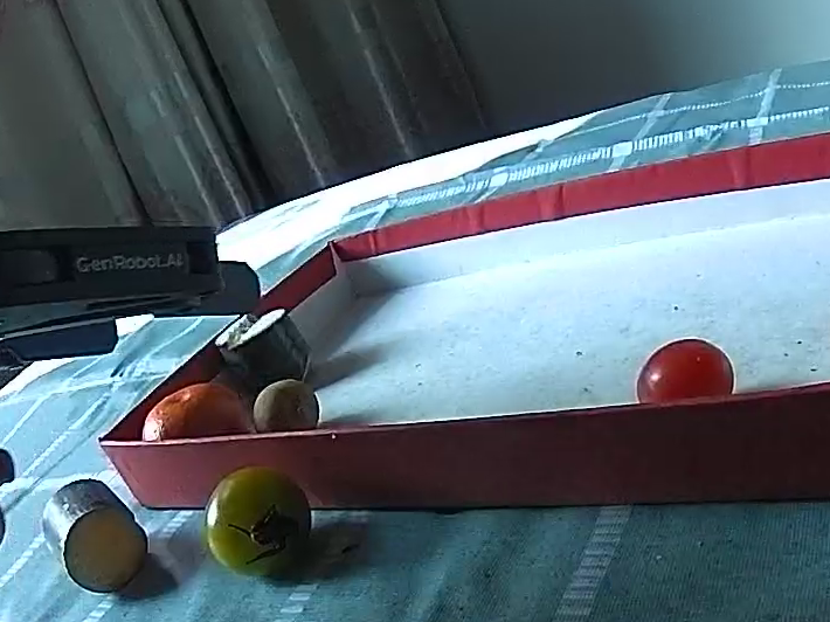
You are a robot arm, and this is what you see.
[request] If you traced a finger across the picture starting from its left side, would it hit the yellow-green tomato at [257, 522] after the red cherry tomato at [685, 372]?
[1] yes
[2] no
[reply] 2
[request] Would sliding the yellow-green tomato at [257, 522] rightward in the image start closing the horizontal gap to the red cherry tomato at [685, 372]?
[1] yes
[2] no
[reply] 1
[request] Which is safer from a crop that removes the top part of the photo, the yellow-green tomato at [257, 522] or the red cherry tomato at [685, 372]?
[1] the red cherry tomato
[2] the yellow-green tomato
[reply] 2
